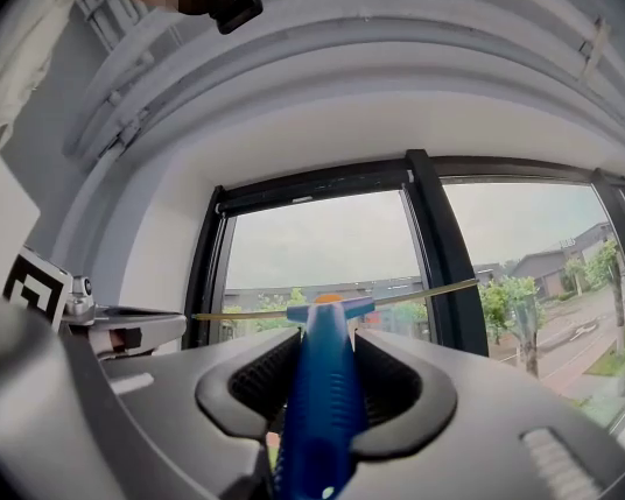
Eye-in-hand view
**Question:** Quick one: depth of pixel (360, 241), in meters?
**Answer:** 0.655 meters

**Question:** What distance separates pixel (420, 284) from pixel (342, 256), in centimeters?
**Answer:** 30.3 centimeters

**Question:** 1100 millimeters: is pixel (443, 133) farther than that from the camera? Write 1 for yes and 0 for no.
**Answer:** 0

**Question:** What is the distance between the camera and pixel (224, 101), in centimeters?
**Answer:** 57.6 centimeters

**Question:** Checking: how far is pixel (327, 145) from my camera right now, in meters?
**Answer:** 0.599 meters

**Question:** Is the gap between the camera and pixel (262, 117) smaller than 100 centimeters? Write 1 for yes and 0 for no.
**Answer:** 1

